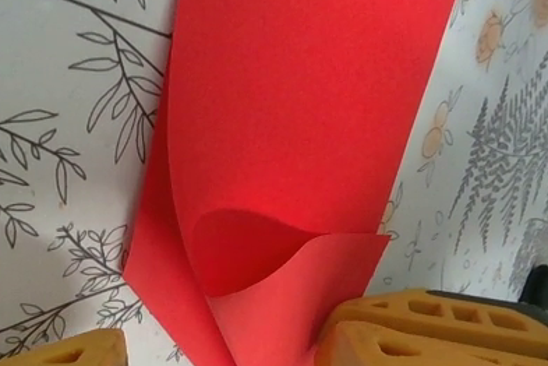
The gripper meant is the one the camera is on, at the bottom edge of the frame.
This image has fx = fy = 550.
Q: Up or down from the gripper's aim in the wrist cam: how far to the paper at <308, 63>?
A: 3.6 cm up
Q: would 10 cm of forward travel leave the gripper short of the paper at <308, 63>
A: no
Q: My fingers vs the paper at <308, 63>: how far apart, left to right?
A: 1.8 cm to the right
